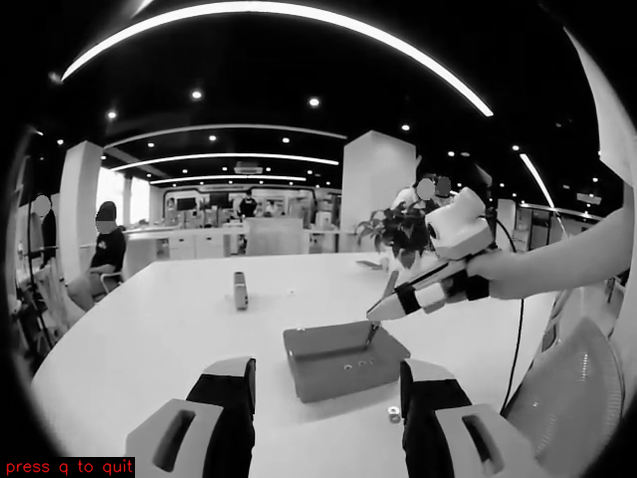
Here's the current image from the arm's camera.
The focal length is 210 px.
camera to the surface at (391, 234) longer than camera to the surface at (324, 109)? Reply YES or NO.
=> NO
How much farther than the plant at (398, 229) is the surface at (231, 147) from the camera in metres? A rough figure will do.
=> 3.1 m
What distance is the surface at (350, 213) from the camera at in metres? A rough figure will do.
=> 3.5 m
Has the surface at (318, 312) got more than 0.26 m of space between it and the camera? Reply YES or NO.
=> YES
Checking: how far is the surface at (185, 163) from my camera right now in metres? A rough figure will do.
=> 4.1 m
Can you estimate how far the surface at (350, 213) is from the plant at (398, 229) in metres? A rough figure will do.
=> 2.8 m
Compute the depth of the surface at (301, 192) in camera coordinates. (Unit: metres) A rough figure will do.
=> 4.9 m
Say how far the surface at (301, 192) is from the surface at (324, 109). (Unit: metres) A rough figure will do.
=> 2.5 m
